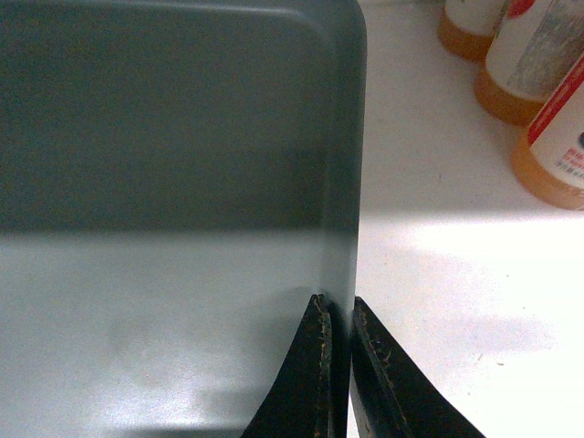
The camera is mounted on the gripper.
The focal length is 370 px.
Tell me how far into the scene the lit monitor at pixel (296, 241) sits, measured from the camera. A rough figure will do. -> No lit monitor in view, so I can't say.
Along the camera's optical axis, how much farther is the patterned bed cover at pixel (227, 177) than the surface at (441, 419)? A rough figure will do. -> I'd need a view that shows the patterned bed cover, and this one doesn't.
